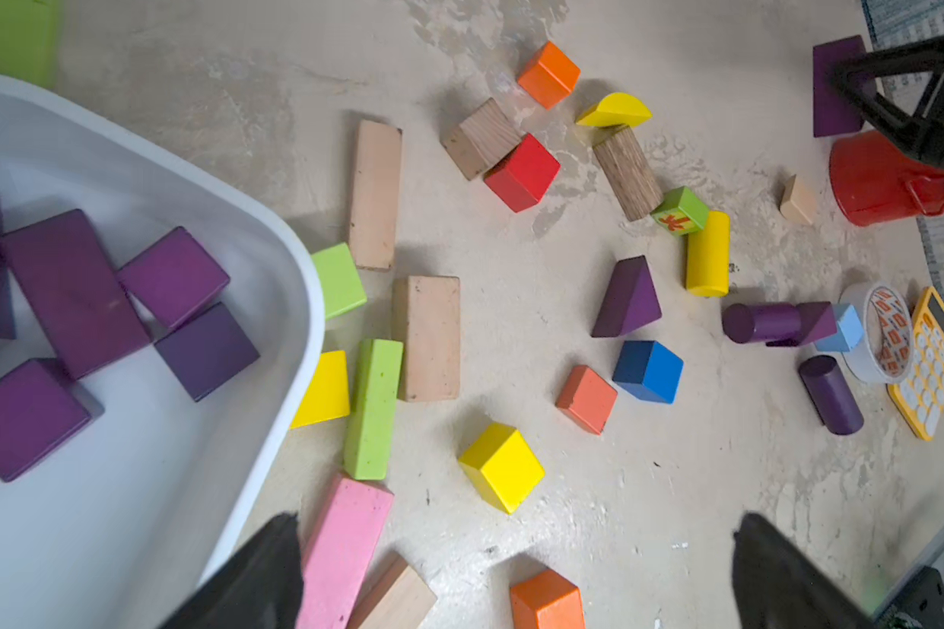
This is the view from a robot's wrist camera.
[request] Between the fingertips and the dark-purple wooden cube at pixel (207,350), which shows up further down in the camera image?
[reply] the fingertips
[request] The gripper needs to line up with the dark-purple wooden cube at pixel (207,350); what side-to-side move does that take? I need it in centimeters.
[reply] 13.4 left
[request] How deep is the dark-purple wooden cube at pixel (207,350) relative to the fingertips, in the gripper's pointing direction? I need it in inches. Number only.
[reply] 4.5
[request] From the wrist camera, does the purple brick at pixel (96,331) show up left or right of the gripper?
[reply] left
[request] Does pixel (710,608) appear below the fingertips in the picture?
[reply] yes
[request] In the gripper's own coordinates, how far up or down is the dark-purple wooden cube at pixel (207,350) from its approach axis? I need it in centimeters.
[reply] 4.8 down
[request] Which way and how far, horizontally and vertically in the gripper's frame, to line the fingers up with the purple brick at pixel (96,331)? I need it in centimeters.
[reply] 16.8 left and 3.1 down
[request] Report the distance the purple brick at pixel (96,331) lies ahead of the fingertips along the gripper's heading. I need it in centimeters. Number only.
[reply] 10.4
